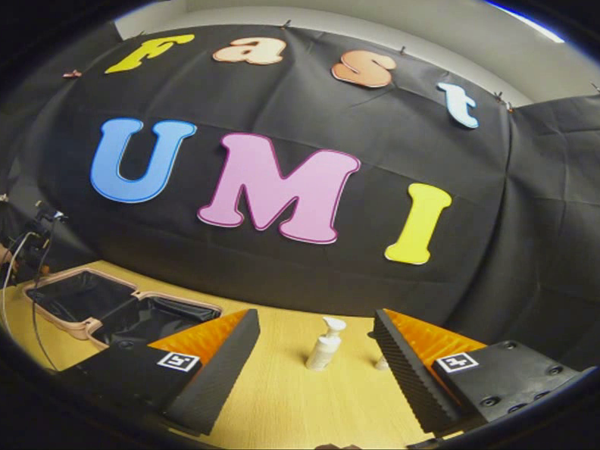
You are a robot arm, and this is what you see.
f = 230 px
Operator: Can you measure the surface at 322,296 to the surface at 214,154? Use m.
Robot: 0.562 m
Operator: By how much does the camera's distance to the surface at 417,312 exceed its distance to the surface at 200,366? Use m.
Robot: 0.655 m
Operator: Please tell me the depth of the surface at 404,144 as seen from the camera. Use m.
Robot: 0.600 m
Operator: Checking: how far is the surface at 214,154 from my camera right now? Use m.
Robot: 0.564 m
